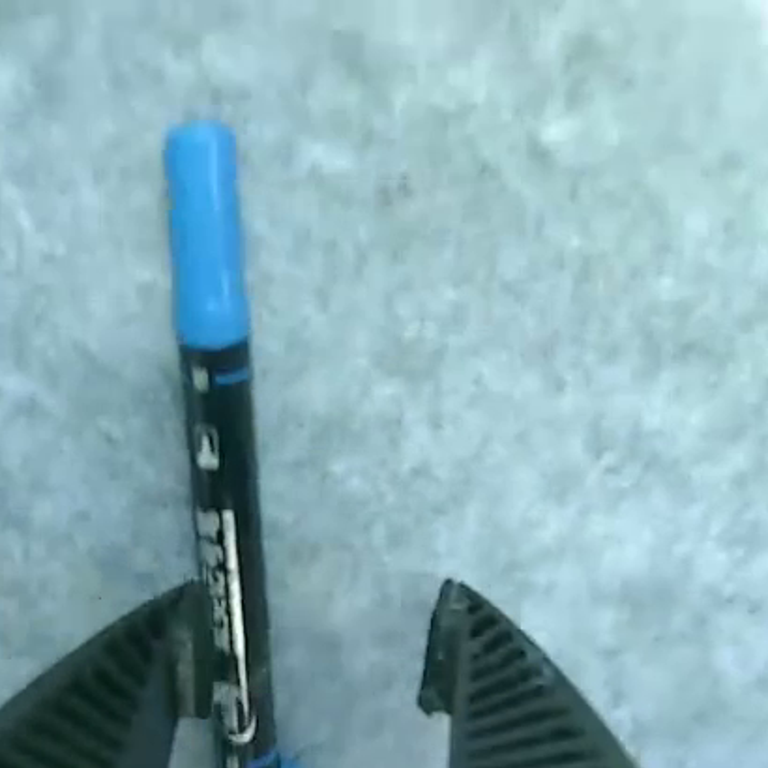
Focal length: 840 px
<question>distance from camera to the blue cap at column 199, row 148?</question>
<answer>106 mm</answer>
